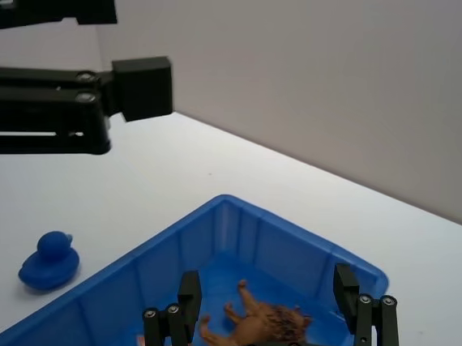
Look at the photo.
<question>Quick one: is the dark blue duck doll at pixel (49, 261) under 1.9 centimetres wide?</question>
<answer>no</answer>
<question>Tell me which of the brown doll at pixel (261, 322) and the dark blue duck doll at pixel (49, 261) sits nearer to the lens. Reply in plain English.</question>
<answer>Comparing the brown doll at pixel (261, 322) with the dark blue duck doll at pixel (49, 261), the nearer to the camera is the brown doll.</answer>
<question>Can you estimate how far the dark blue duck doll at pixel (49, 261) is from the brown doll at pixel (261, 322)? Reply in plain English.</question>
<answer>The straight-line distance between the brown doll at pixel (261, 322) and the dark blue duck doll at pixel (49, 261) is 20.6 centimetres.</answer>
